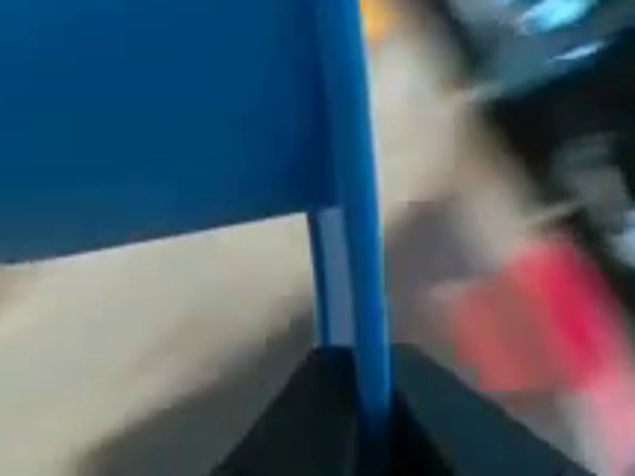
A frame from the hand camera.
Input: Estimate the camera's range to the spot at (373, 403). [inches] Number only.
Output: 3.5
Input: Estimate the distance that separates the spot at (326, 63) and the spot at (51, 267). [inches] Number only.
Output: 10.8
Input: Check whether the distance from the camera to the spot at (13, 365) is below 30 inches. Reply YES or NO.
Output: YES
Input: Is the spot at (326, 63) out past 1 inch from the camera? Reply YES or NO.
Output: YES
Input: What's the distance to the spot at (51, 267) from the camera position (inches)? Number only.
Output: 13.2
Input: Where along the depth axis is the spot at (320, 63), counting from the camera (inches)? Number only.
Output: 3.1
